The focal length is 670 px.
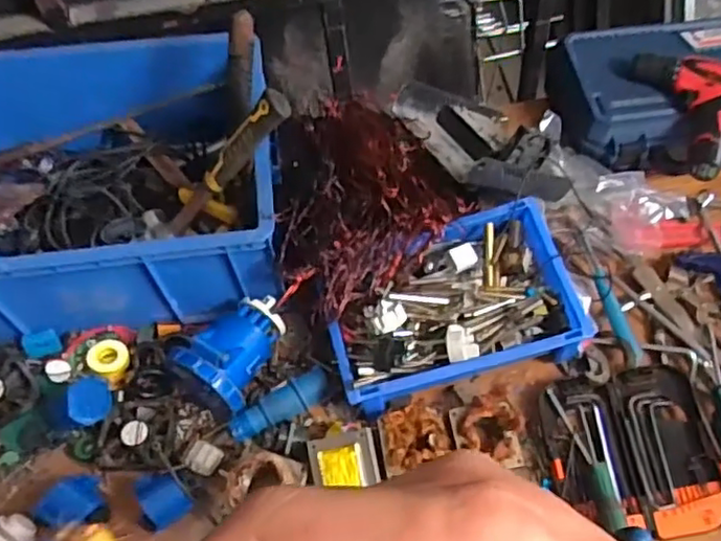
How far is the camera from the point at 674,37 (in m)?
1.064

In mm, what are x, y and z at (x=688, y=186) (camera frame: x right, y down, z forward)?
(508, -131, 993)

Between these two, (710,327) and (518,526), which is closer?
(518,526)

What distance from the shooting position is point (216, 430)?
86.0 cm

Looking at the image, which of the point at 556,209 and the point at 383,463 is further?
the point at 556,209

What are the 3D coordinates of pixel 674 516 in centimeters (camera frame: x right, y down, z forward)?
(37.6, 29.5, 74.0)

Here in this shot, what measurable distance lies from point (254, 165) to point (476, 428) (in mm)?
418

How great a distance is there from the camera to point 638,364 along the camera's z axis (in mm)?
832

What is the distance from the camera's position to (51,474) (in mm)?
858

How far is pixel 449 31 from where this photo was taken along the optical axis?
147.3 centimetres

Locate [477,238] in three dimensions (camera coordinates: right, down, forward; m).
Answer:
(0.160, -0.043, 0.900)

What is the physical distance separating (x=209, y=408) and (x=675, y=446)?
1.943 ft

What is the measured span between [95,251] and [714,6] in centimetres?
162.7

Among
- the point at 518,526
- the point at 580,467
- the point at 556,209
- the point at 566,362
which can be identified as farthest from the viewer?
the point at 556,209

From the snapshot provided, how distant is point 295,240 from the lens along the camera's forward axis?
80.1 centimetres

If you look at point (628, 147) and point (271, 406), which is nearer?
point (271, 406)

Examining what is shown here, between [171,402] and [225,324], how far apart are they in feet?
0.410

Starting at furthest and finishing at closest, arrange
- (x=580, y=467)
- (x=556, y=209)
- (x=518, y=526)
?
(x=556, y=209) → (x=580, y=467) → (x=518, y=526)

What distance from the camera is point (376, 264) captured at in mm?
867

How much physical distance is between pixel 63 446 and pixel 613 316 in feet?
2.350

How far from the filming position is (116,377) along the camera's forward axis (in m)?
0.886

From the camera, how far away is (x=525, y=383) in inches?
34.26

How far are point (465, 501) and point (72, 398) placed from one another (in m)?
0.770
